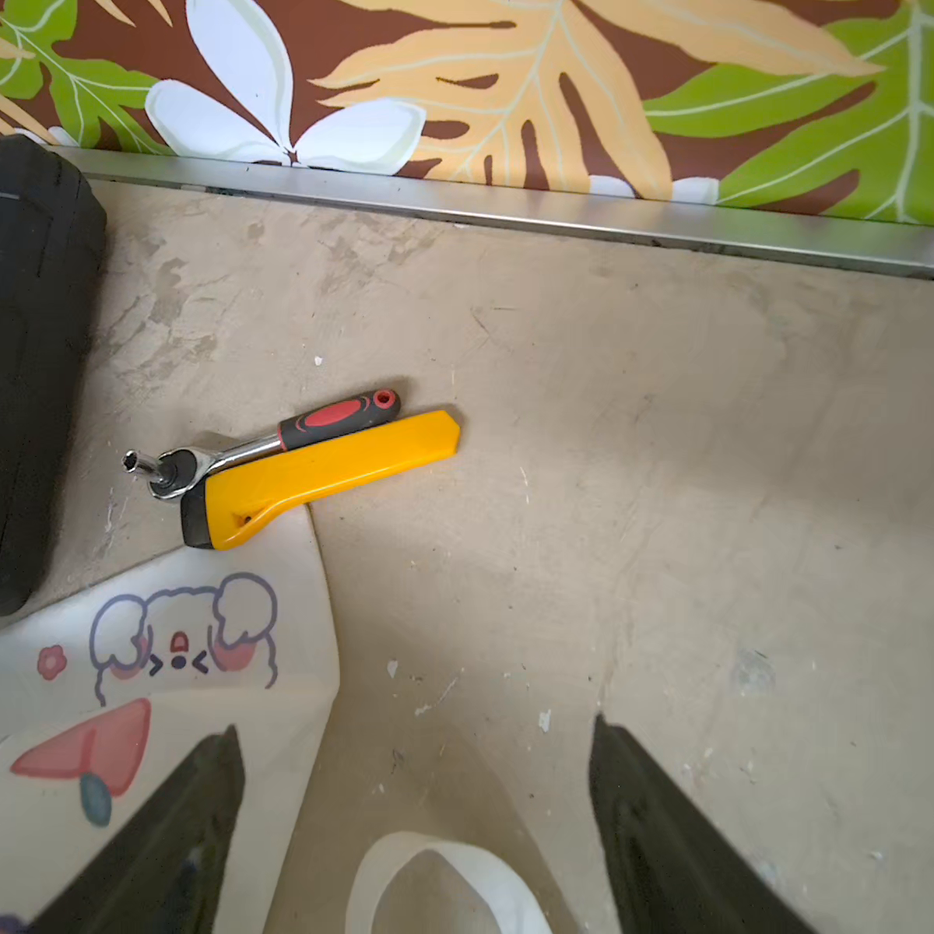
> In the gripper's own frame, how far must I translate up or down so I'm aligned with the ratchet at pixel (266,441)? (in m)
You'd move 0.030 meters down.
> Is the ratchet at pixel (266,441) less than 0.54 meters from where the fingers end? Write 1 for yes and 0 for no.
1
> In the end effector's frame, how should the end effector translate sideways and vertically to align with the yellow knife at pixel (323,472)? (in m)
Go 0.047 meters left and 0.036 meters down.
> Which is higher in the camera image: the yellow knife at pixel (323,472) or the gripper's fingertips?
In the camera image, the yellow knife at pixel (323,472) appears higher than the gripper's fingertips.
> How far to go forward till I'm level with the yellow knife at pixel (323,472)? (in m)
Still 0.179 meters.
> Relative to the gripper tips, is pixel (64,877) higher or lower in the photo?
In the photo, pixel (64,877) appears lower than the gripper tips.
